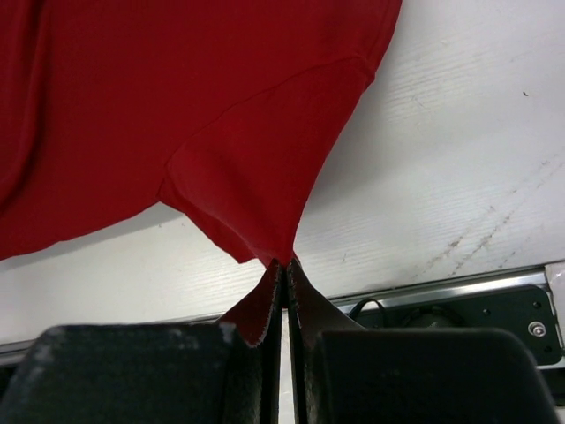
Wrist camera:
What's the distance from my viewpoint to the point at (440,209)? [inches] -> About 12.5 in.
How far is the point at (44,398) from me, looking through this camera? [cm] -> About 3.0 cm.
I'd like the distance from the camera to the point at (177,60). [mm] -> About 347 mm.
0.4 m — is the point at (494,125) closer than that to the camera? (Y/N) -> Y.
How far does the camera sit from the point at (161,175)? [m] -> About 0.374 m.
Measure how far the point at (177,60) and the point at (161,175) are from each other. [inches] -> About 4.7 in.
